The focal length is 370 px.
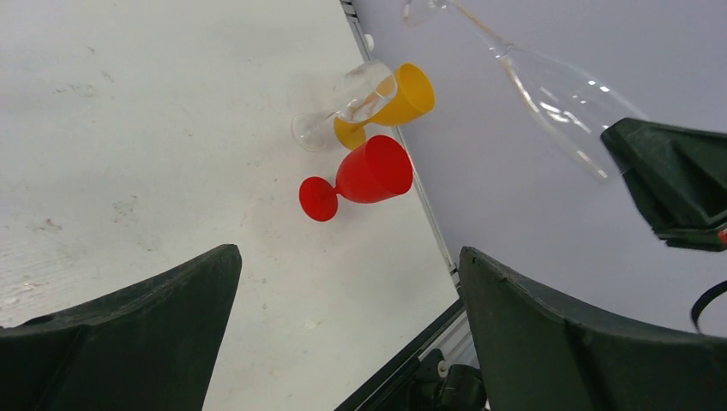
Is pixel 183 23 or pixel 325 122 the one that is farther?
pixel 325 122

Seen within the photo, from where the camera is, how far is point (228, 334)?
45.3 centimetres

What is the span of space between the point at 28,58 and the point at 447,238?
749 millimetres

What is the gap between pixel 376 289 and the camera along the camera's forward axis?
63.0cm

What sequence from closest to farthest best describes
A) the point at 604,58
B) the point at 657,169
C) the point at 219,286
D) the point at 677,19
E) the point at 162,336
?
the point at 162,336 → the point at 219,286 → the point at 657,169 → the point at 677,19 → the point at 604,58

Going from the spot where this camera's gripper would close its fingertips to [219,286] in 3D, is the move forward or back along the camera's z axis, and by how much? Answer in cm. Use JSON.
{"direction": "back", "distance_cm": 2.1}

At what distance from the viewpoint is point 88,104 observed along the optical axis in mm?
417

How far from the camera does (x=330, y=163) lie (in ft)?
2.08

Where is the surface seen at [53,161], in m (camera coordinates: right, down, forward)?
(-0.321, -0.051, 0.382)

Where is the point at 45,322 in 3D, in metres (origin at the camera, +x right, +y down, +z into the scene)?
(-0.063, 0.023, 0.074)

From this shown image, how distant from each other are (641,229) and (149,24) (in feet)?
2.61

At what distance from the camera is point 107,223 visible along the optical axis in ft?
1.31

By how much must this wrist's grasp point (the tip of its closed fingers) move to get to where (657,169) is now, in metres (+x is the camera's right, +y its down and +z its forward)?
(0.192, -0.043, 0.082)

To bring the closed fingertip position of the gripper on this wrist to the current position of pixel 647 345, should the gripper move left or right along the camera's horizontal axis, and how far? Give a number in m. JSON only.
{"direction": "right", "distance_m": 0.045}

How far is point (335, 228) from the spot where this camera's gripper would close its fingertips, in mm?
459

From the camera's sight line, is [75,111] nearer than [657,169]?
No

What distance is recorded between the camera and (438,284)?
742 millimetres

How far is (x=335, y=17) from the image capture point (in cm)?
74.8

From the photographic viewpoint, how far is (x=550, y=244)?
69.7 centimetres

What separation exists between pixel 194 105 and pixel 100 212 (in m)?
0.19

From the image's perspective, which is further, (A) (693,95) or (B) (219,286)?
(A) (693,95)

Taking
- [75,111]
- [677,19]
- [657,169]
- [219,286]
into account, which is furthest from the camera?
[677,19]

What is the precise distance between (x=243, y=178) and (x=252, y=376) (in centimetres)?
26.1

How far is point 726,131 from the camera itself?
0.50 m

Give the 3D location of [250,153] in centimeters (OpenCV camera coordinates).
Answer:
(-16.1, -8.2, 54.0)

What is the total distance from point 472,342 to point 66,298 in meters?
0.68

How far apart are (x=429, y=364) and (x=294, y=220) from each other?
13.79 inches
